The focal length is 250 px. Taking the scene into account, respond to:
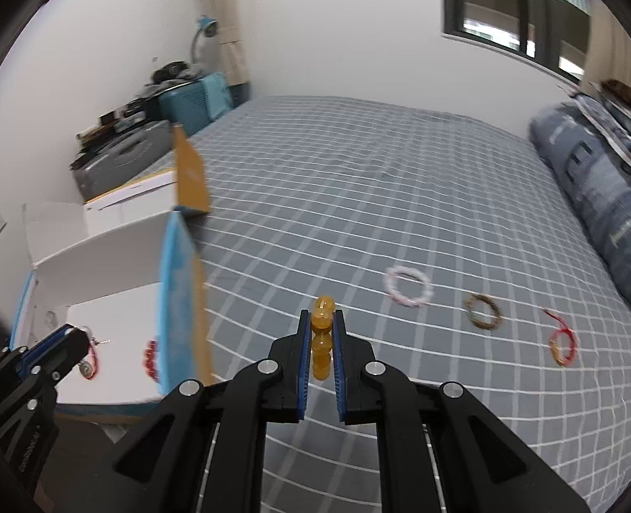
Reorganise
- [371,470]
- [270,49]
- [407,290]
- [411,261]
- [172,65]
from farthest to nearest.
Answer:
[270,49] → [172,65] → [411,261] → [407,290] → [371,470]

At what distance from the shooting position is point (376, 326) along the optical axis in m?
0.293

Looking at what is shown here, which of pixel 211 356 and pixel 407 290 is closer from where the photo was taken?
pixel 211 356

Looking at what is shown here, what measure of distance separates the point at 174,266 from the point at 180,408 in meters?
0.220

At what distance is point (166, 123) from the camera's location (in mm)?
816

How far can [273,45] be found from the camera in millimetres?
906

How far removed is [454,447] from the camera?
4.1 centimetres

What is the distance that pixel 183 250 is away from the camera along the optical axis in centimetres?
27.8

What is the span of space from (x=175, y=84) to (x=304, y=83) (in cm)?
62.6

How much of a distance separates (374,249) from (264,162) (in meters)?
0.445

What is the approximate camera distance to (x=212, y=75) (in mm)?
923

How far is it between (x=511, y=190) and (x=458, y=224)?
0.328m

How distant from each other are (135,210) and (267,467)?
1.806ft

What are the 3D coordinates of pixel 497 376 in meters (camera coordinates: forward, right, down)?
(0.223, 0.221, 0.148)

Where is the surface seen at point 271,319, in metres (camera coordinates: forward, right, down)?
(0.308, -0.056, 0.080)

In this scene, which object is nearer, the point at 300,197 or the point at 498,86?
the point at 300,197

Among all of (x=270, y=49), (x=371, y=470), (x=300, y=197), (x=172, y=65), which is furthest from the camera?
(x=270, y=49)

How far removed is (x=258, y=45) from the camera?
0.922 m

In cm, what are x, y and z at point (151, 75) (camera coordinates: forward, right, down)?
(78.4, -80.8, -87.9)

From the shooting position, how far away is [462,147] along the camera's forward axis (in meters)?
0.708

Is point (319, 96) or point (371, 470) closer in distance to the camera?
point (371, 470)

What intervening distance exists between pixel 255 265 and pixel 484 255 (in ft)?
1.286

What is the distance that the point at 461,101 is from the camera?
80.1 centimetres
